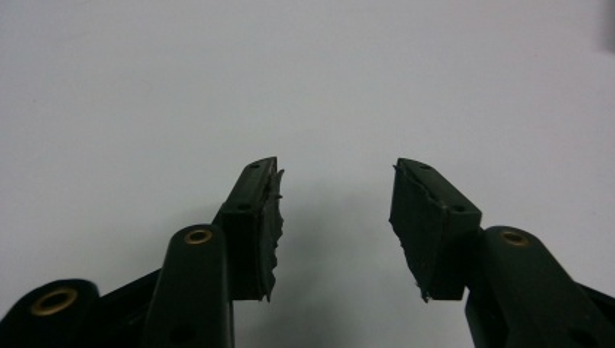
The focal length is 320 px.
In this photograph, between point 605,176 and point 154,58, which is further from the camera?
point 154,58

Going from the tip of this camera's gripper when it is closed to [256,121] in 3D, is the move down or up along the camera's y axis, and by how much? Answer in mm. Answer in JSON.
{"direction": "up", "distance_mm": 38}

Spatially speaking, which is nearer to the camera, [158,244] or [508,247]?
[508,247]

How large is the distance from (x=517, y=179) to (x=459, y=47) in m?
0.115

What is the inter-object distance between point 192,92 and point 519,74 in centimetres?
22.0

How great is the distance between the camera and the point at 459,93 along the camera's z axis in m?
0.203

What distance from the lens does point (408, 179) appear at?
0.093 meters

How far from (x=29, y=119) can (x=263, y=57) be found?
14.1 cm

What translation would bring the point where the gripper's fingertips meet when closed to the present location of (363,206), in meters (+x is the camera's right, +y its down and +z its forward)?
(0.018, 0.008, 0.042)

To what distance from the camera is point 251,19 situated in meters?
0.238

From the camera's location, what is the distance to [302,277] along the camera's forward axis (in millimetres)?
135

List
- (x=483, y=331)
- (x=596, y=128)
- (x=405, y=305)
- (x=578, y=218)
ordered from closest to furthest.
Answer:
1. (x=483, y=331)
2. (x=405, y=305)
3. (x=578, y=218)
4. (x=596, y=128)

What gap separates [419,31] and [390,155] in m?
0.126

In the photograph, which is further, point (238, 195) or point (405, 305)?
point (405, 305)

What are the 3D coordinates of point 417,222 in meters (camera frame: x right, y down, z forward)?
(0.030, 0.013, 0.087)

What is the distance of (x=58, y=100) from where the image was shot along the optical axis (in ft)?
0.608

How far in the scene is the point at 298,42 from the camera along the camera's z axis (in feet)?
0.738

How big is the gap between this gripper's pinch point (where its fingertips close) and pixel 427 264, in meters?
0.042

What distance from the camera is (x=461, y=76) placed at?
0.698 feet

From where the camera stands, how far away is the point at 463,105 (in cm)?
19.8

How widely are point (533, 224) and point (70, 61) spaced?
0.288 m

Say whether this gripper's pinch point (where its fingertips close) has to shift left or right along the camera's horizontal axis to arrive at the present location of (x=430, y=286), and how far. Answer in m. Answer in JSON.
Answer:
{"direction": "right", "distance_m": 0.021}

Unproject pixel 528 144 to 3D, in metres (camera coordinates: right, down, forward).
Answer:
(0.129, -0.018, 0.182)

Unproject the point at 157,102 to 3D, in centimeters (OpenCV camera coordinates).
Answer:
(-9.0, -4.3, 18.8)

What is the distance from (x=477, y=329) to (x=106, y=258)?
5.58 inches

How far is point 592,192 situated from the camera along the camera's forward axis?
0.165 m

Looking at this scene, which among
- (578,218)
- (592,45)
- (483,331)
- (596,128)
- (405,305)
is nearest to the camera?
(483,331)
